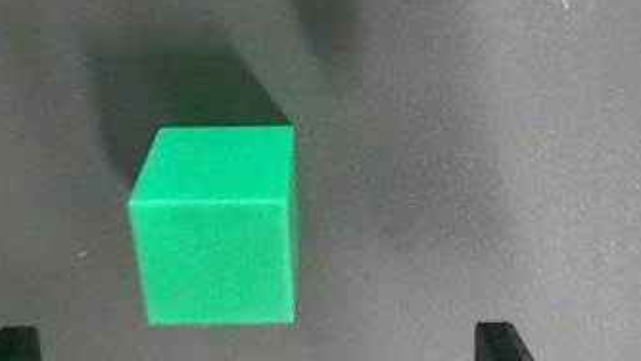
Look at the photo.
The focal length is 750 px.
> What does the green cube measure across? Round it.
about 4 cm
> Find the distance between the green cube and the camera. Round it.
about 17 cm
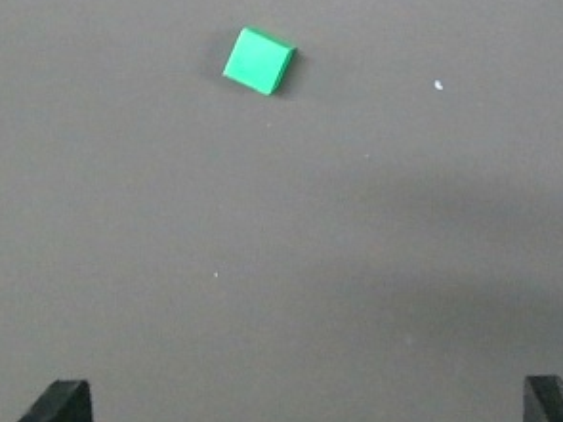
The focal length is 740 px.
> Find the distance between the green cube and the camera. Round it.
about 52 cm
